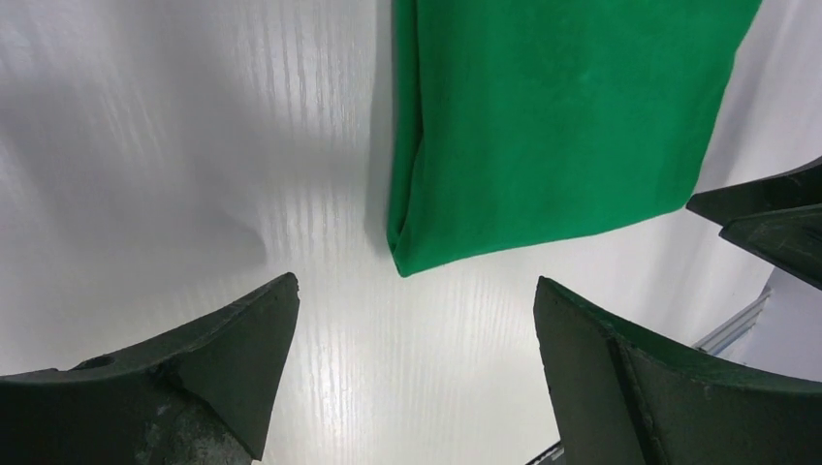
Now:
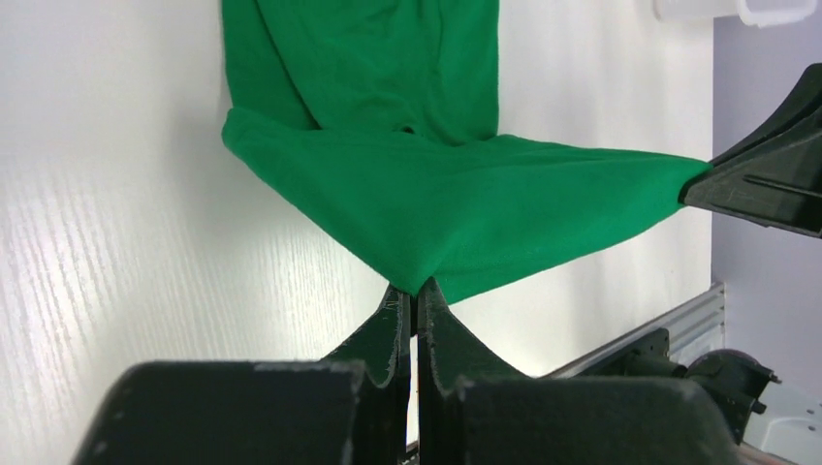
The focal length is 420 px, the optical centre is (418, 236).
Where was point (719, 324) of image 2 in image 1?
[751, 325]
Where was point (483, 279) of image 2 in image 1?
moved
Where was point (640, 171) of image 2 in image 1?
moved
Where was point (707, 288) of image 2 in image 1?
[755, 299]
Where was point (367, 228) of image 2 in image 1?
moved
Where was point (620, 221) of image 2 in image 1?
moved
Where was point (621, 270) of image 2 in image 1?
[689, 308]
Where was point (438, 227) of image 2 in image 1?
moved
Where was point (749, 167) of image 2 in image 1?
moved
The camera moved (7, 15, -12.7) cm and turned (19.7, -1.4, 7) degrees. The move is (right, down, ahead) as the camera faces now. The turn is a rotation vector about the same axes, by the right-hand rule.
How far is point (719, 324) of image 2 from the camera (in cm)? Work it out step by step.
Same point in image 1: (751, 325)
Lens distortion: small
Without the rotation = (751, 325) rotated by (-19.7, 1.4, -7) degrees = (833, 447)
Parallax in y = 447 − 324 = 123 px
Pixels from centre = 447 − 236 = 211 px
Depth = (focal length × move down − pixels from centre × move ahead) / parallax = (420 × 15 − 211 × (-12.7)) / 123 = (6300 − (-2679.7)) / 123 = 8979.7 / 123 = 73.0 cm
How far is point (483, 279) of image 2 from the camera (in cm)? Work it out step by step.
Same point in image 1: it moved, so can't triangulate
Depth ≈ 16.2 cm
